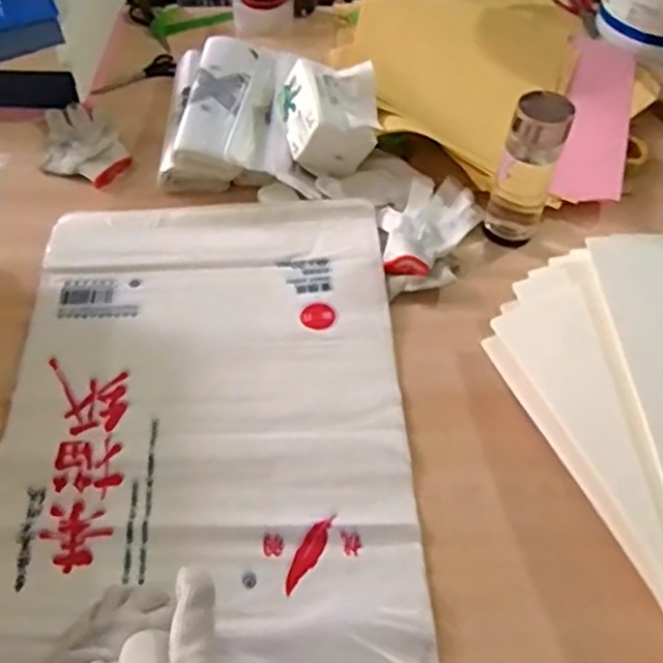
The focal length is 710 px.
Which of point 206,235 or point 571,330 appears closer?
point 571,330

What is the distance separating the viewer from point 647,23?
3.809ft

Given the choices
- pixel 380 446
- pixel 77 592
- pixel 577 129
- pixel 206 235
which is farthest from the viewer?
pixel 577 129

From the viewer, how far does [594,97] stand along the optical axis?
1070 mm

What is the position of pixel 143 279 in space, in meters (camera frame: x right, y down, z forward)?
(-0.227, -0.062, 0.843)

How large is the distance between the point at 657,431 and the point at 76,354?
60.8 cm

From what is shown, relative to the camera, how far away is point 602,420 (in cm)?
69.8

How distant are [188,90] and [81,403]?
0.500 metres

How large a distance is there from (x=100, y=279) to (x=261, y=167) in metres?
0.254

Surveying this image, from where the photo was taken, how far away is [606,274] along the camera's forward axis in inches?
31.52

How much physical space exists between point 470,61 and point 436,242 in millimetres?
372

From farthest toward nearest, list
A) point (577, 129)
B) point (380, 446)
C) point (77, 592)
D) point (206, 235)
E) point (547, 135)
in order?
point (577, 129)
point (206, 235)
point (547, 135)
point (380, 446)
point (77, 592)

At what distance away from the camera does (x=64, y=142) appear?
39.11 inches

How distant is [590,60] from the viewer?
113.2 cm

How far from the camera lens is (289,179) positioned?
3.032ft

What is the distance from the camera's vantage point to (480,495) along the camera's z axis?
0.688 meters

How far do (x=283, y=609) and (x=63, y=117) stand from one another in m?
0.781

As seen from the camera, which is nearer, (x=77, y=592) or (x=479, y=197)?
(x=77, y=592)

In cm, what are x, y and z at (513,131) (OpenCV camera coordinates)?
(20.6, -22.7, 81.7)

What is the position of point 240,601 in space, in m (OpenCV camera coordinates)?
(-0.080, 0.234, 0.618)

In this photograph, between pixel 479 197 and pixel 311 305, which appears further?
pixel 479 197

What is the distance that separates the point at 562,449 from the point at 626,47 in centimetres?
83.2

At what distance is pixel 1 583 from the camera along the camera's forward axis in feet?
2.007
